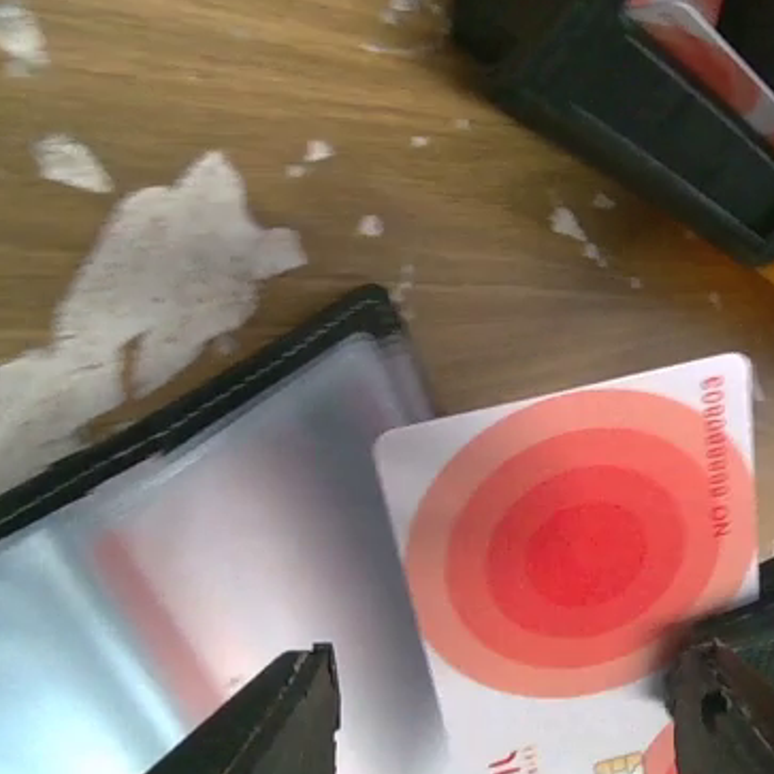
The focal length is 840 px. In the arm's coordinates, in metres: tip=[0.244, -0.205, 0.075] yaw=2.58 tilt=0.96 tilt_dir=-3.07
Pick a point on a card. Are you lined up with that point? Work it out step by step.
Card: pixel (572, 521)
Going straight down, the gripper lands at: (237, 633)
Offset right in the image ≈ 0.027 m
Offset up in the image ≈ 0.018 m
Image right, in the arm's axes = (cos(yaw), sin(yaw)) = (cos(2.58), sin(2.58)) = (-0.846, 0.533)
Image up, in the arm's axes = (-sin(yaw), cos(yaw)) = (-0.533, -0.846)
Move = offset right × image right + offset up × image up = 0.027 × (-0.846, 0.533) + 0.018 × (-0.533, -0.846) = (-0.032, -0.001) m
New position = tip + move = (0.244, -0.205) + (-0.032, -0.001) = (0.212, -0.206) m
Length of the move = √((-0.032)² + (-0.001)²) = 0.032 m
Lined up (within 0.02 m)? 0.032 ≥ 0.02, so no
